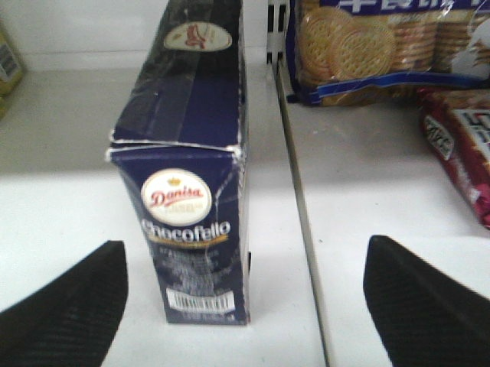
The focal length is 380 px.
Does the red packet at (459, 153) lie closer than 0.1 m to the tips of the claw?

No

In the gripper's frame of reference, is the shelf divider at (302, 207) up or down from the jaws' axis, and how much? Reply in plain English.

The up/down move of the end effector in its own frame that lines it up with the shelf divider at (302, 207) is 4.6 cm down.

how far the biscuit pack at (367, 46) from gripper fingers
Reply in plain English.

Measured at the fingertips, my distance to the biscuit pack at (367, 46) is 24.5 cm.

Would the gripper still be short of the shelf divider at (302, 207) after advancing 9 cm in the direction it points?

Yes

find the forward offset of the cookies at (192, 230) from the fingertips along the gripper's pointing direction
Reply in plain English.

The forward distance from the fingertips along the approach axis to the cookies at (192, 230) is 2.4 cm.

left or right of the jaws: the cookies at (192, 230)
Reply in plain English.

For alignment with the cookies at (192, 230), the direction of travel is left.

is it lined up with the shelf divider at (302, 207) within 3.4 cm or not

No

